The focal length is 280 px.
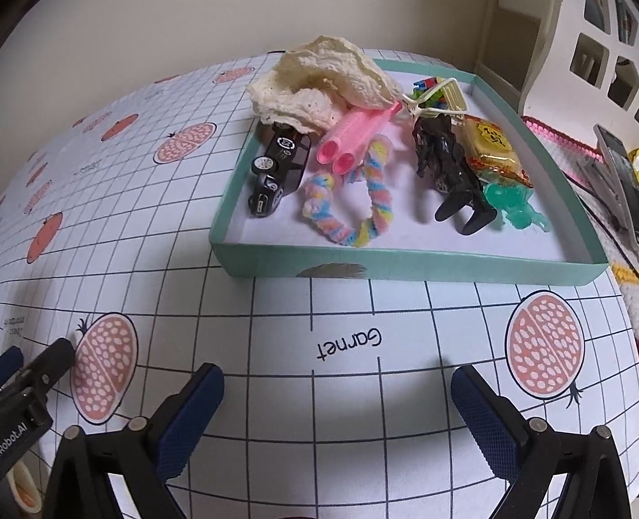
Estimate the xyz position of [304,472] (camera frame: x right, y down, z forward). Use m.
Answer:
(-0.007, 0.086, 0.087)

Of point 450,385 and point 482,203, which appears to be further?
point 482,203

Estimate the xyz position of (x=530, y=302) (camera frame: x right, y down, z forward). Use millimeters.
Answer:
(121, 22, 122)

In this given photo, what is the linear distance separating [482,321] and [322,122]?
150mm

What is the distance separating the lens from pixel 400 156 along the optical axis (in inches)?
7.41

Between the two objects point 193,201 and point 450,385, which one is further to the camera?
point 193,201

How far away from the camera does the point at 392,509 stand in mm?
74

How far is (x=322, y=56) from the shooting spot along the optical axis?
0.467 ft

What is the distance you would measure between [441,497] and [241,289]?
0.139 metres

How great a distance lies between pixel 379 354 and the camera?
4.50 inches

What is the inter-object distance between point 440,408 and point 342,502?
0.194 ft

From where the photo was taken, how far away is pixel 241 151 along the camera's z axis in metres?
0.209

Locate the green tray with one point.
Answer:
(401,263)

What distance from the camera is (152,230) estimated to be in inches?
6.60

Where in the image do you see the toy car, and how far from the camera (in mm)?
[281,168], 143 mm

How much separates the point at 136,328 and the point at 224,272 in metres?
0.062

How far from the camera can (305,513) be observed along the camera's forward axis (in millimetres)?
76

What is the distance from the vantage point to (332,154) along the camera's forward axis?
0.503ft

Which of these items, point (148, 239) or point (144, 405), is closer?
point (144, 405)
